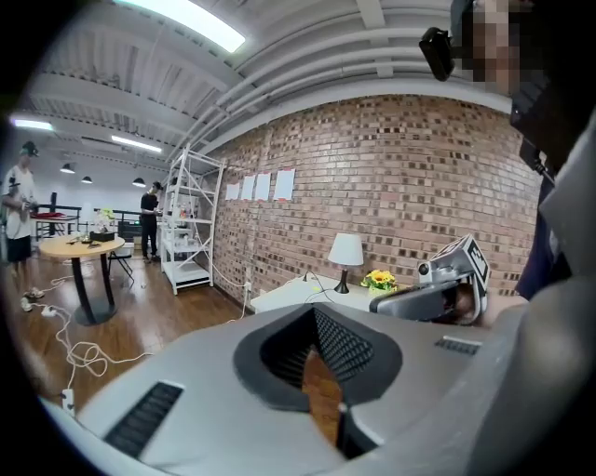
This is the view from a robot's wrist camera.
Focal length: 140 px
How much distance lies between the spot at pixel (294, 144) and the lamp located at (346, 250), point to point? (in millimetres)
Approximately 1122 mm.
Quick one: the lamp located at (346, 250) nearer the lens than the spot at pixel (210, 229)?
yes
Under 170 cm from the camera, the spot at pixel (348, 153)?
yes
